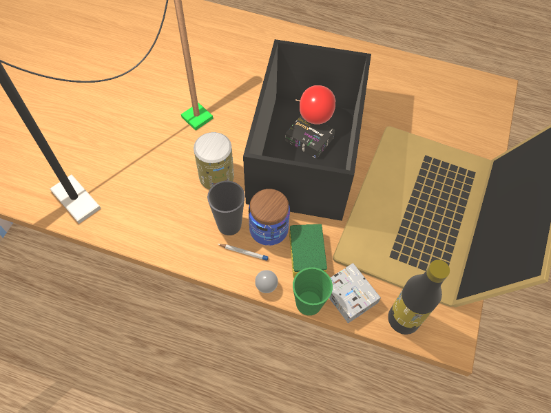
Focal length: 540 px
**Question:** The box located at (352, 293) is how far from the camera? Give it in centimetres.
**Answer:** 98.5 centimeters

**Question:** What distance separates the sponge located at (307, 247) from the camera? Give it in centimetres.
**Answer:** 102.2 centimeters

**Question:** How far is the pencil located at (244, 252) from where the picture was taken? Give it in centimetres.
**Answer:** 104.6 centimeters

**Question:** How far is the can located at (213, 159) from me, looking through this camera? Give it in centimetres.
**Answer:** 103.0 centimeters

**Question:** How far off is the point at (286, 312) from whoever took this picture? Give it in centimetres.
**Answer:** 101.0 centimeters

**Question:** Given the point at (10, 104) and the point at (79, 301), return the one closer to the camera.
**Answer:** The point at (10, 104)

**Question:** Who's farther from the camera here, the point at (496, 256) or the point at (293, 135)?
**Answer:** The point at (293, 135)

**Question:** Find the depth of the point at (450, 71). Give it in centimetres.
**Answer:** 130.5 centimeters

